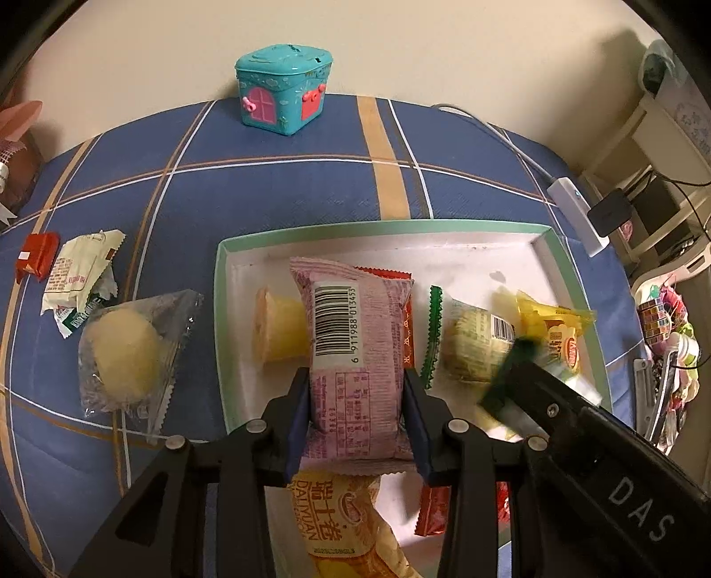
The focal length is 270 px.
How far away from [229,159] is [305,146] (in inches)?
2.92

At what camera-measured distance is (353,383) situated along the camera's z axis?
0.331 feet

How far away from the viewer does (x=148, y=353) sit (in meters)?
0.116

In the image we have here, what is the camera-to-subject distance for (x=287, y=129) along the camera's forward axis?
0.745 feet

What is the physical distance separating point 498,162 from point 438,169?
11.6 centimetres

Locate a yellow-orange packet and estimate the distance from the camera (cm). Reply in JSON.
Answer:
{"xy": [351, 525], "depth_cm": 9.4}

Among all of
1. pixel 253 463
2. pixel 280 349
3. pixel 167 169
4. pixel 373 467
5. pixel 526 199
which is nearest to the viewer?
pixel 253 463

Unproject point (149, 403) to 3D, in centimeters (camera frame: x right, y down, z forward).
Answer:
(-11.2, 5.4, 11.1)

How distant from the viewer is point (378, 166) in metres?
0.232

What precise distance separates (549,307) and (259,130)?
0.315 metres

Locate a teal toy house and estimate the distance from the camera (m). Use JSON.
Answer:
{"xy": [285, 96], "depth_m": 0.189}

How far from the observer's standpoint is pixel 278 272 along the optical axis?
0.174 metres

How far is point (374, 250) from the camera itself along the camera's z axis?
0.623 ft

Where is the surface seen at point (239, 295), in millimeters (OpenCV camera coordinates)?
(-74, -7, 165)

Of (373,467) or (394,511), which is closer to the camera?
(373,467)

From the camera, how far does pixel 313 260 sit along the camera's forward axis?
0.132 meters

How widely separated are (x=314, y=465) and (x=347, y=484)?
0.021 meters

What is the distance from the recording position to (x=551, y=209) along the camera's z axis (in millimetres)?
276

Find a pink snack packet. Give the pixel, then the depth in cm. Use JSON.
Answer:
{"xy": [351, 347], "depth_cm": 10.6}

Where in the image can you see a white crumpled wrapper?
(80, 276)

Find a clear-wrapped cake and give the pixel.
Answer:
[129, 351]

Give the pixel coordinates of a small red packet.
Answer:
(38,256)

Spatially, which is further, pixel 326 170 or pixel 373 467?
pixel 326 170
